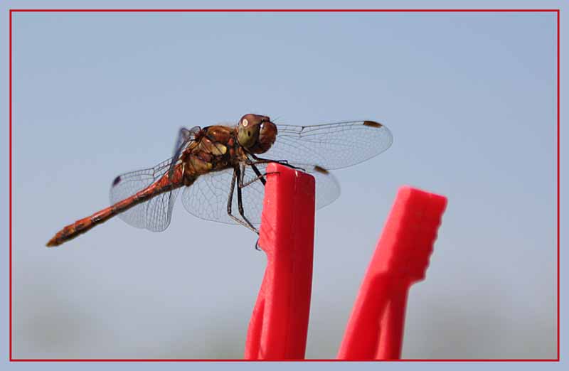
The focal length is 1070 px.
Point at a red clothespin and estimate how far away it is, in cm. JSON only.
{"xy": [284, 267], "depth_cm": 15.8}
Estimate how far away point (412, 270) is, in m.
0.15
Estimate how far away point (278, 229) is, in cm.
15.8
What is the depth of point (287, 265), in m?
0.16
